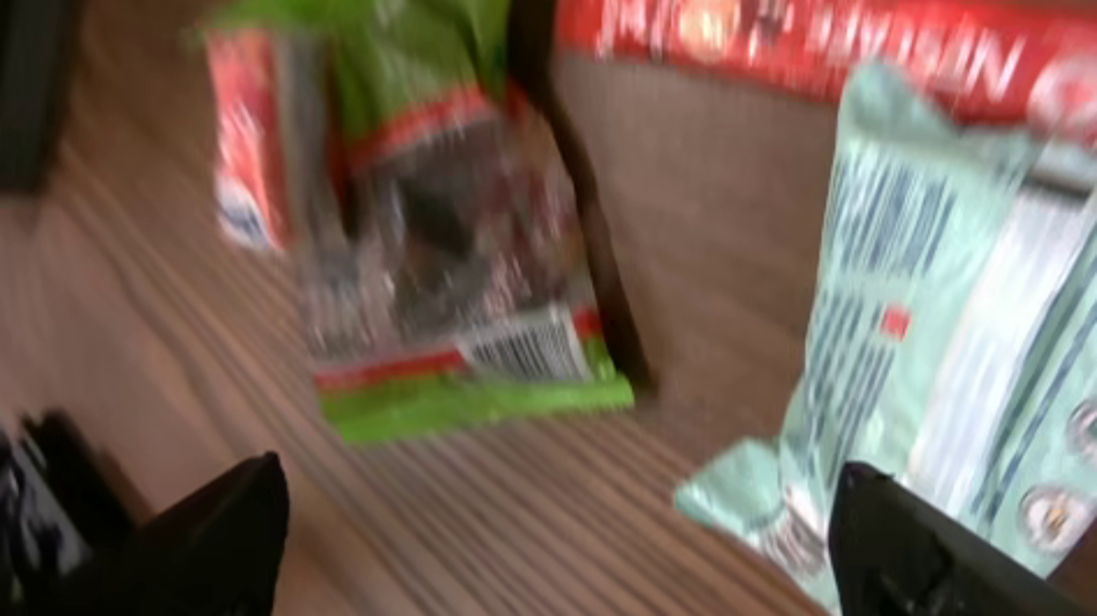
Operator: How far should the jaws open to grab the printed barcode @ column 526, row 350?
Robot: 0.018 meters
